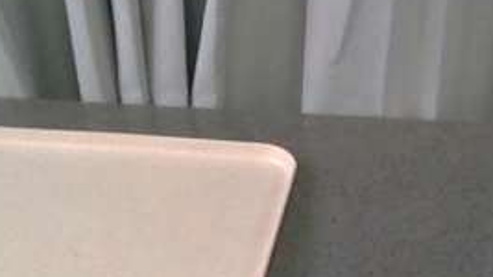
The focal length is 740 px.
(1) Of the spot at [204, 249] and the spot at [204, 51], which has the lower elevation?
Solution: spot at [204, 249]
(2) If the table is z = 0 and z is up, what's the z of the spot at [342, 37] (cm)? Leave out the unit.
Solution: 8.3
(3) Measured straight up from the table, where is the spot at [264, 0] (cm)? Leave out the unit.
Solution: 10.1
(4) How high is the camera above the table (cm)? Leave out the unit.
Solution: 31.2
